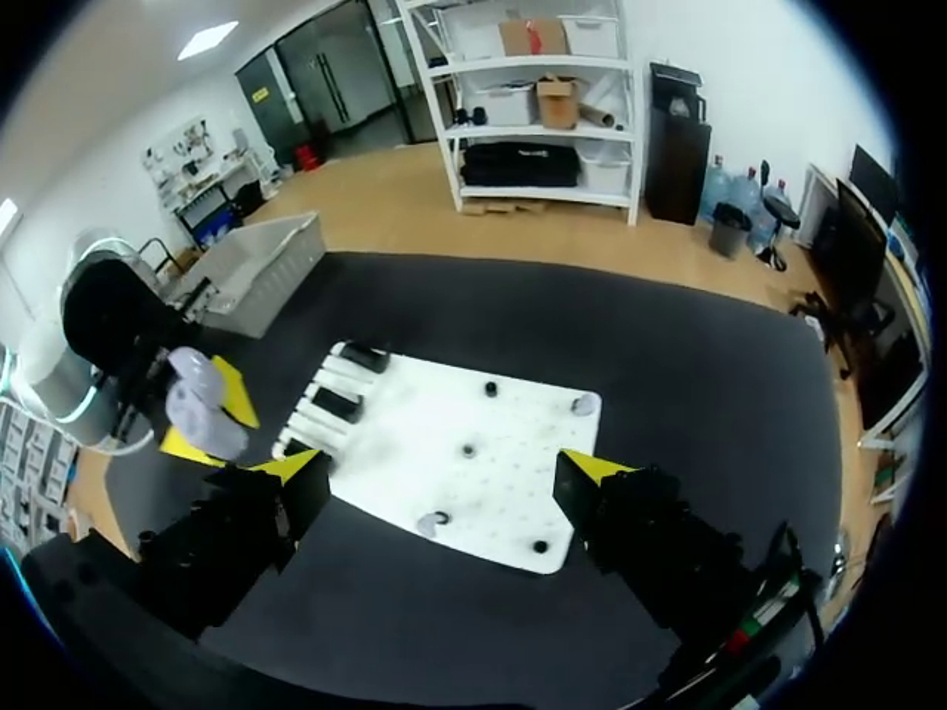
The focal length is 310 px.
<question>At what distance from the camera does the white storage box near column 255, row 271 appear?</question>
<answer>57.6 centimeters</answer>
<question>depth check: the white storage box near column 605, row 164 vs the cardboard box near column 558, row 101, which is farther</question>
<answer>the white storage box</answer>
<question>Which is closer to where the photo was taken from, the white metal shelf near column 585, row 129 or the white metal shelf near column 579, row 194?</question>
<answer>the white metal shelf near column 585, row 129</answer>
